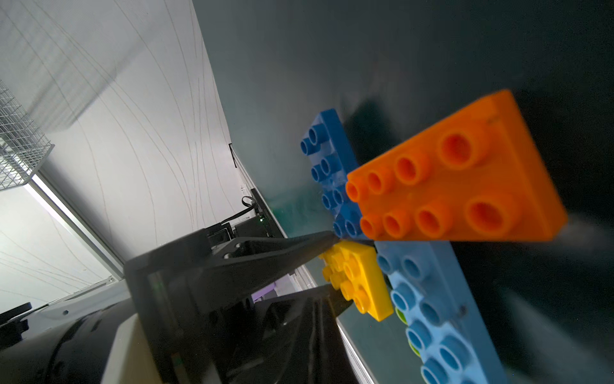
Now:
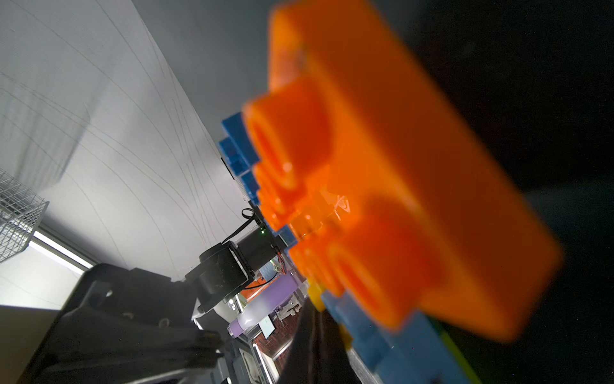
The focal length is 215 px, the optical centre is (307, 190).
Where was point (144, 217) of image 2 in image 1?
[141, 183]
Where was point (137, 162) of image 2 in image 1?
[149, 128]
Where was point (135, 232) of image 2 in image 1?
[128, 196]
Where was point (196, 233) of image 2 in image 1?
[187, 212]
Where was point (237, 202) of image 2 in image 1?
[234, 189]
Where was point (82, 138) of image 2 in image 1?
[103, 92]
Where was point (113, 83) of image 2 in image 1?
[147, 49]
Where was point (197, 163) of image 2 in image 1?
[206, 144]
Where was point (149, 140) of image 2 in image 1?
[166, 110]
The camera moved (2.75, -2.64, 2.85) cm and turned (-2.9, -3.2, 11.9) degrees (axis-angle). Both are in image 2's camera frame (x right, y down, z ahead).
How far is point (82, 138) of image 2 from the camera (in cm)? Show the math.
In image 1: (103, 92)
Lens distortion: small, but non-square pixels can throw off triangulation
Estimated depth ≈ 46.1 cm
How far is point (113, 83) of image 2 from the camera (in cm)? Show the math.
In image 1: (147, 49)
Lens distortion: small, but non-square pixels can throw off triangulation
Estimated depth ≈ 44.2 cm
